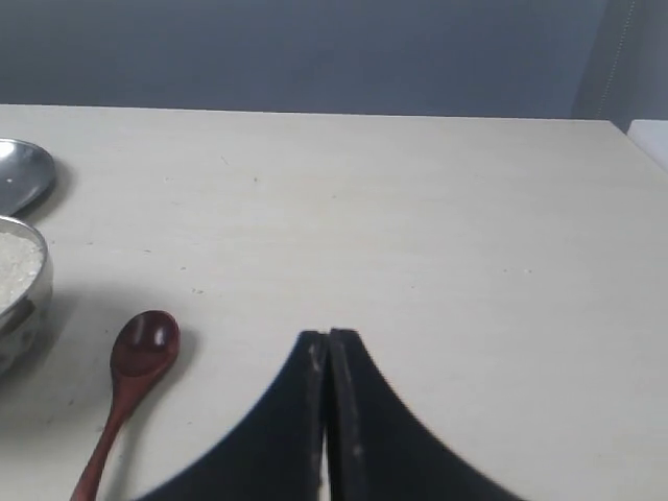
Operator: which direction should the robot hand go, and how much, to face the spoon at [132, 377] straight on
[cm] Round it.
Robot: Left by 12 cm, then down by 12 cm.
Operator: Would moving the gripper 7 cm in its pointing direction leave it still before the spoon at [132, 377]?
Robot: Yes.
